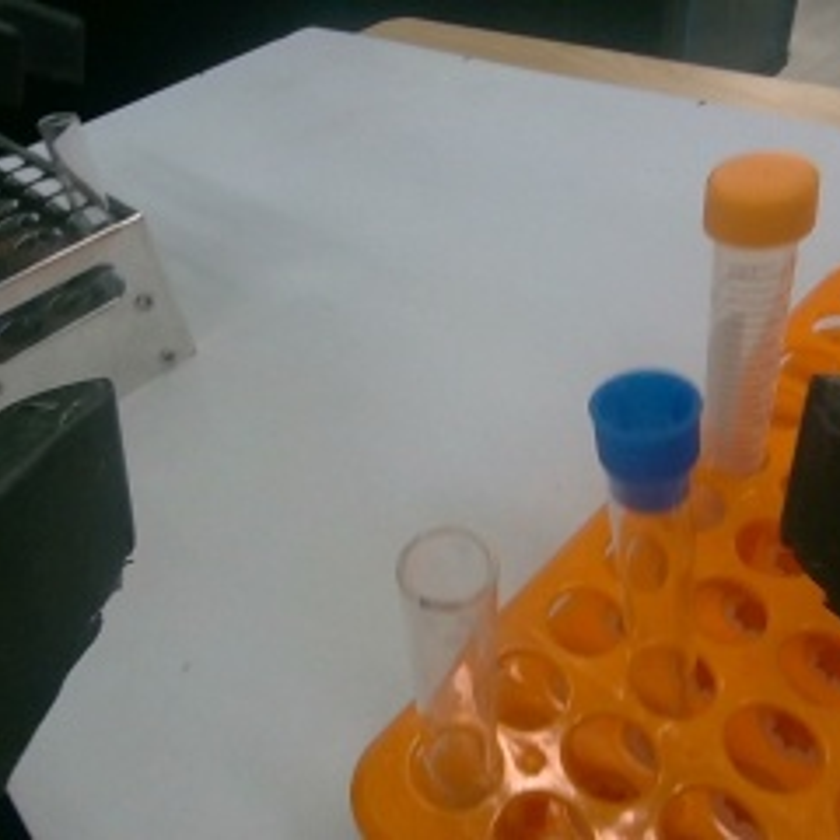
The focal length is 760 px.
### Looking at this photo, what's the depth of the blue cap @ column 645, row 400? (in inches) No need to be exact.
5 in

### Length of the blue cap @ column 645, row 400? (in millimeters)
22 mm

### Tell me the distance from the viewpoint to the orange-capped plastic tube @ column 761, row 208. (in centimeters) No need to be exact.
15 cm

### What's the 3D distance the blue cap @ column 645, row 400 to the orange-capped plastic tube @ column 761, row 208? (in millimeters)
56 mm

